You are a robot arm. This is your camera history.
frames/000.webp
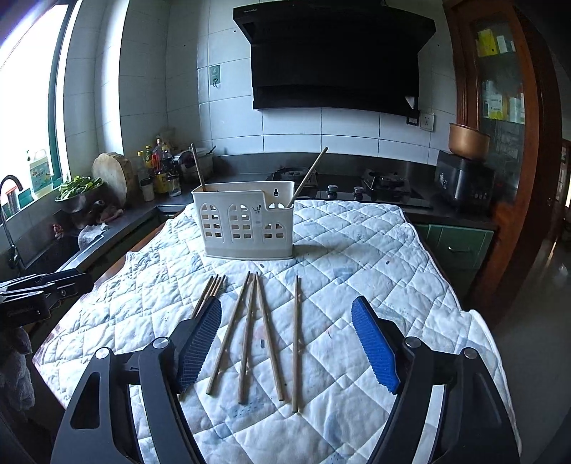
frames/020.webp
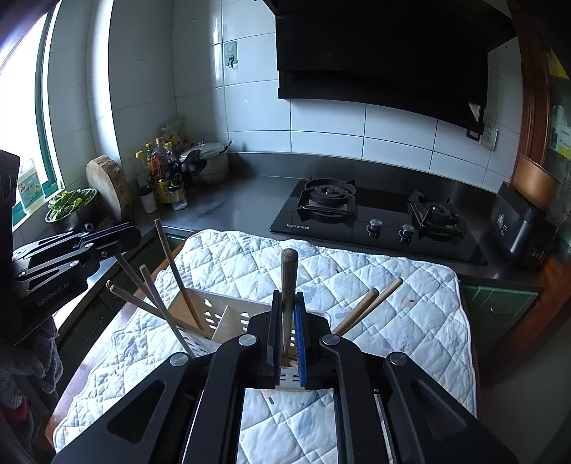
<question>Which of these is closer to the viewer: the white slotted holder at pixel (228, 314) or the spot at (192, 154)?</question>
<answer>The white slotted holder at pixel (228, 314)</answer>
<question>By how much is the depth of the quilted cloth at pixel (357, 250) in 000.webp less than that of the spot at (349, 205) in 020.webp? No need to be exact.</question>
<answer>27 cm</answer>
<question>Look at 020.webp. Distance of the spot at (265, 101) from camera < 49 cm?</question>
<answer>No</answer>
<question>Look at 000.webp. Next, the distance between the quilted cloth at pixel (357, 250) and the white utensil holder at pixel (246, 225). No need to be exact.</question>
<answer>Approx. 24 cm</answer>
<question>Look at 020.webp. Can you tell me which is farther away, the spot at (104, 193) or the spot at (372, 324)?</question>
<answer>The spot at (104, 193)</answer>
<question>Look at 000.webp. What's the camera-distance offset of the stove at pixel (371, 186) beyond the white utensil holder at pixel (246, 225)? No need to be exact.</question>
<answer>Approx. 49 cm</answer>
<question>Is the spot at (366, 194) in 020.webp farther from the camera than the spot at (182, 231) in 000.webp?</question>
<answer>Yes</answer>
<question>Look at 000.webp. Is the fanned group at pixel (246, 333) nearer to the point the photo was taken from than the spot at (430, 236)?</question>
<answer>Yes</answer>
